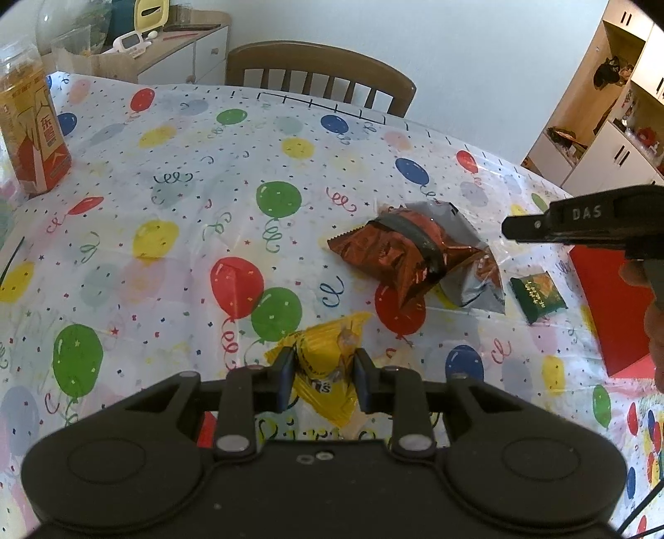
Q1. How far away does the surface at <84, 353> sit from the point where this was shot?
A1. Its depth is about 15.8 cm.

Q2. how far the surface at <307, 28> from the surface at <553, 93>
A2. About 97.1 cm.

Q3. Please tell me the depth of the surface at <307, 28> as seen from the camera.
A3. 75.5 cm.

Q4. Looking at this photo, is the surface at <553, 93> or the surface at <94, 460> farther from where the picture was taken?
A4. The surface at <553, 93> is the farther one.

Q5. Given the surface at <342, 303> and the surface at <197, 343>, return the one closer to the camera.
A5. Closer: the surface at <197, 343>

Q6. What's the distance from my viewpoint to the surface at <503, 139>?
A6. Depth: 104.2 cm.

